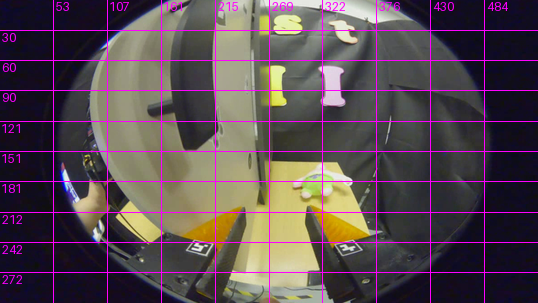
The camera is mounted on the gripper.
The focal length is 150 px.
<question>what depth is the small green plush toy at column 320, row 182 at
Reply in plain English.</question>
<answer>About 17.7 inches from the camera.</answer>
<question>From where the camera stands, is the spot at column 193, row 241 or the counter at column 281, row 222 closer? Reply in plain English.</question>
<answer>The spot at column 193, row 241, by the look of it.</answer>
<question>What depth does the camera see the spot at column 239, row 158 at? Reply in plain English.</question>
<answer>Estimated at 9.0 inches.</answer>
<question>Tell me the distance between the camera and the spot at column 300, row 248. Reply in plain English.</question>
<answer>12.2 inches from the camera.</answer>
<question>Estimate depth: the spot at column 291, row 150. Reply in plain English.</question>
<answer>Depth: 29.1 inches.</answer>
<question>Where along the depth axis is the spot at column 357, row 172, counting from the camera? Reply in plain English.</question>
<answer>The camera is 28.8 inches from the spot at column 357, row 172.</answer>
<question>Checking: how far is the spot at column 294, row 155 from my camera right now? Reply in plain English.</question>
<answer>It's about 29.4 inches away.</answer>
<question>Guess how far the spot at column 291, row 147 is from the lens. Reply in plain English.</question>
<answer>The camera is 28.8 inches from the spot at column 291, row 147.</answer>
